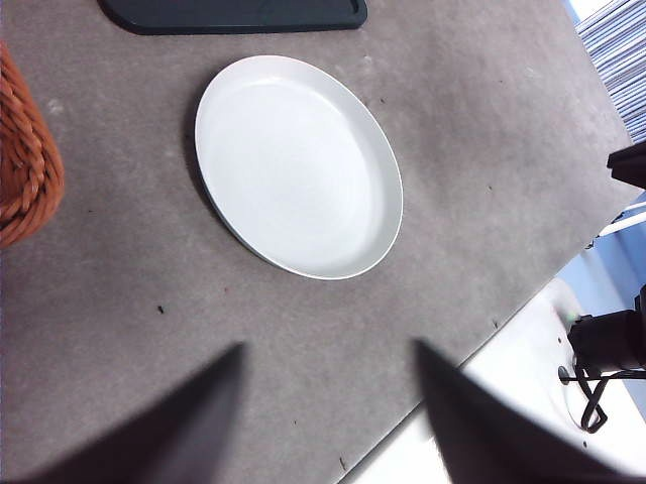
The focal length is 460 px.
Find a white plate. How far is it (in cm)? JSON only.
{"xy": [298, 166], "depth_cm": 36.5}
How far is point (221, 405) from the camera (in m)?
0.099
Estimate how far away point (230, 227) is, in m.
0.306
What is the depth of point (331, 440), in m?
0.313
